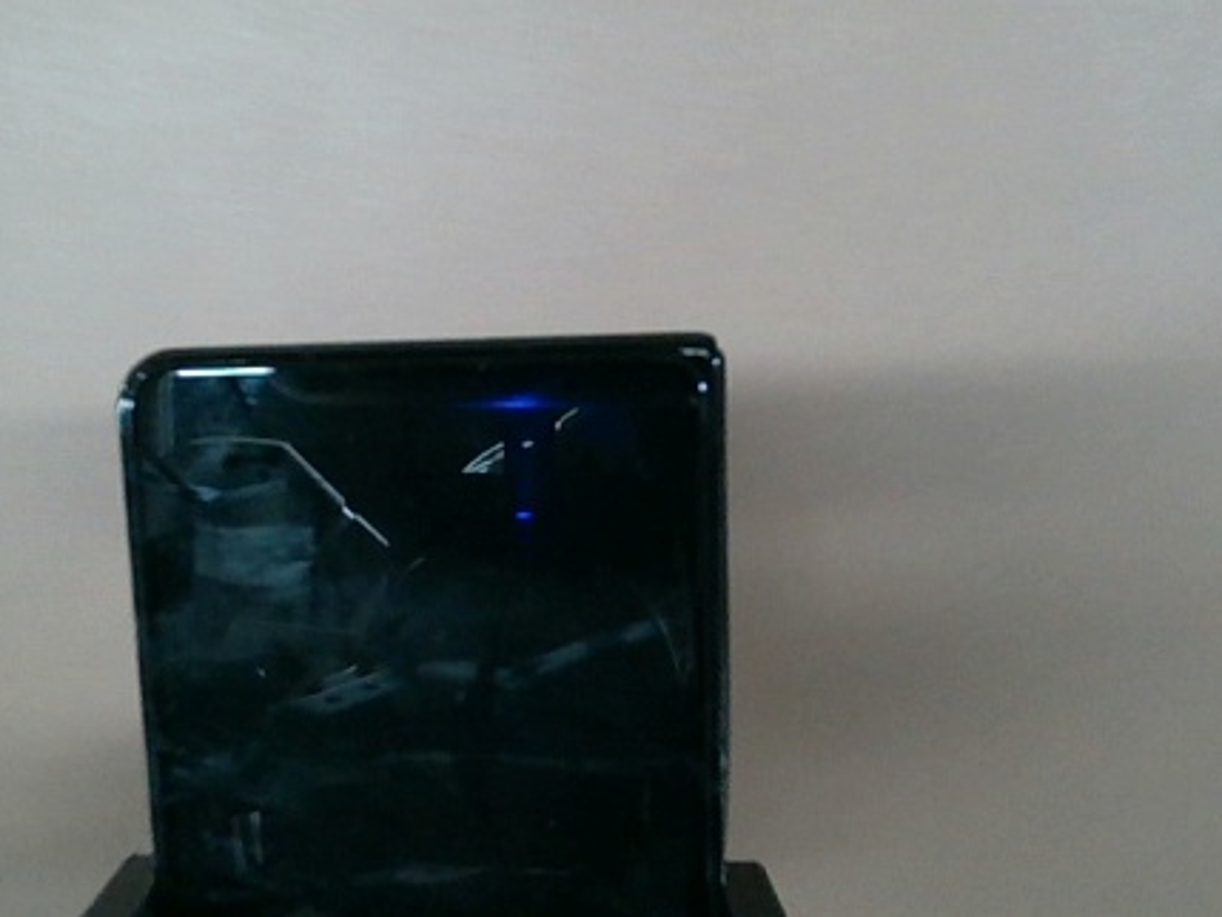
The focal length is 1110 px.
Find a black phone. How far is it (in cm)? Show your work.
Location: (431, 565)
Opposite edges: (148, 751), (723, 743)
Span in the image = sqrt((723 - 148)^2 + (751 - 743)^2) = 575 px
Actual span ≈ 7.0 cm
Depth = focal length * actual span / span in the image = 1110 * 7.0 / 575 = 13.5 cm
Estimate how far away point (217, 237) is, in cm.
22.5
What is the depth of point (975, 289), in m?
0.238
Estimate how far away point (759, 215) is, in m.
0.232
